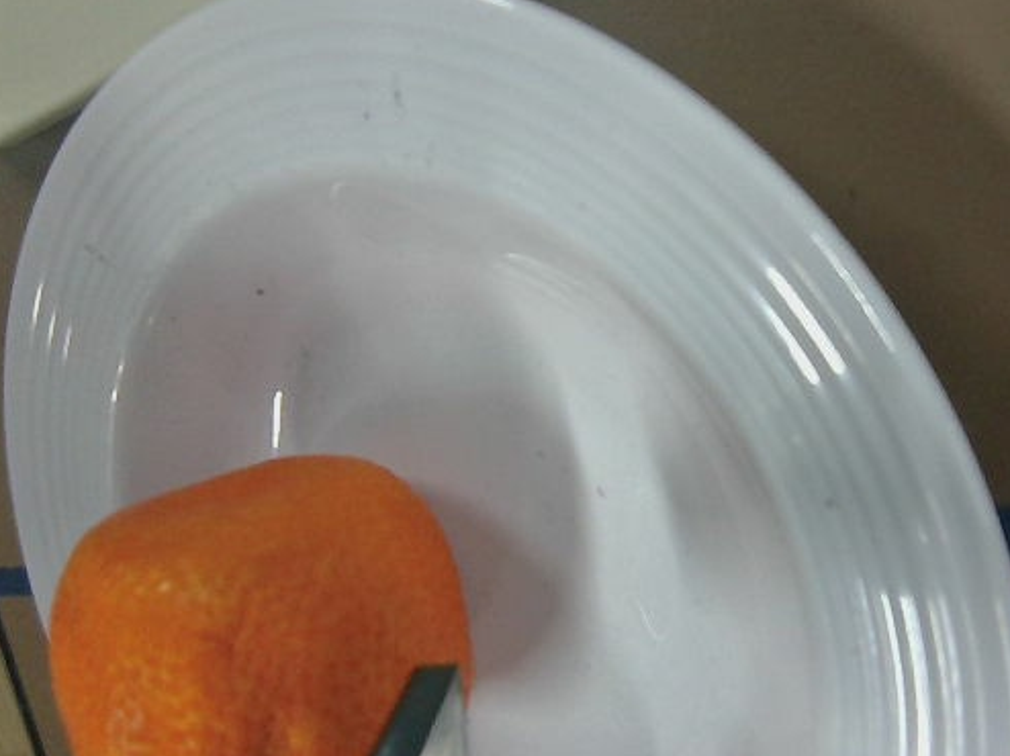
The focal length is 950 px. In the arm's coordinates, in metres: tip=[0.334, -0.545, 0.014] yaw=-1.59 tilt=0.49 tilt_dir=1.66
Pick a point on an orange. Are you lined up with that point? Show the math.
Orange: pixel (246, 616)
Where the gripper would land: (727, 676)
Gap right in the image ≈ -0.056 m
Gap up in the image ≈ 0.022 m
Image right, in the arm's axes = (cos(yaw), sin(yaw)) = (cos(-1.59), sin(-1.59)) = (-0.019, -1.000)
Image up, in the arm's axes = (-sin(yaw), cos(yaw)) = (1.000, -0.019)
Move = gap right × image right + gap up × image up = -0.056 × (-0.019, -1.000) + 0.022 × (1.000, -0.019) = (0.023, 0.056) m
Goal = tip + move = (0.334, -0.545) + (0.023, 0.056) = (0.357, -0.489) m
Length of the move = √(0.023² + 0.056²) = 0.061 m
Lined up (within 0.02 m)? 0.061 ≥ 0.02, so no
